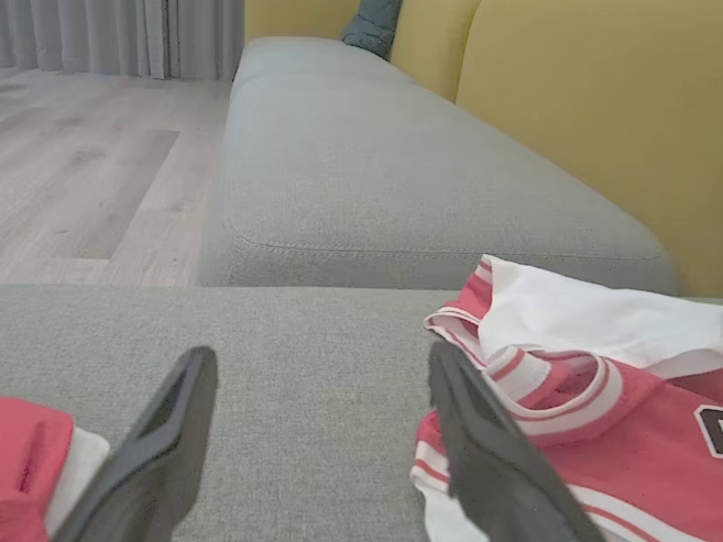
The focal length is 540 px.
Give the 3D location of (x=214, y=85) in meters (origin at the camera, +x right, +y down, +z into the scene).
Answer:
(-0.903, -1.133, 3.304)

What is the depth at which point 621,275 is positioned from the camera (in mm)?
629

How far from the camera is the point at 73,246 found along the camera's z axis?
1208 millimetres

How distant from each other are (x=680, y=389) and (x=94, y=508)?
28.3 centimetres

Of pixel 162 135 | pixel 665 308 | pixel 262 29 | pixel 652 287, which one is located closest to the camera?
pixel 665 308

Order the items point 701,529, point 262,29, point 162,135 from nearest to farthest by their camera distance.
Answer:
point 701,529 < point 162,135 < point 262,29

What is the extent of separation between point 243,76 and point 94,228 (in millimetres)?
658

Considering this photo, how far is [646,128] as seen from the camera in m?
0.797

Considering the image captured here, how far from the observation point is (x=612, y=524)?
0.208m

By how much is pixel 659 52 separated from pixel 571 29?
263 mm

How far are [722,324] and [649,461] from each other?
8.6cm

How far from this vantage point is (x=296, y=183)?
0.659 meters

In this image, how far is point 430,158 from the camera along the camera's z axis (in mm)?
771

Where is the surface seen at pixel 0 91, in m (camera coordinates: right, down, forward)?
(-1.812, -0.908, 2.602)

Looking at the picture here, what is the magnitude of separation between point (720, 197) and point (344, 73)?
3.602 ft

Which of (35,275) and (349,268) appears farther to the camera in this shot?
(35,275)

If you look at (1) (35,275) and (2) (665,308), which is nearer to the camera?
(2) (665,308)

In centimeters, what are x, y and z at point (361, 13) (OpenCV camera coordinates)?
(-0.5, -109.8, 238.4)

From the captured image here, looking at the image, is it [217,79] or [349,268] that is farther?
[217,79]

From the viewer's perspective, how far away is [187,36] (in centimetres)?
336.1

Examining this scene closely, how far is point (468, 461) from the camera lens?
0.266 feet

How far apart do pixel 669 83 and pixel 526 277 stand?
1.870ft

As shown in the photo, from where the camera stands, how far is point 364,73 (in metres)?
1.603
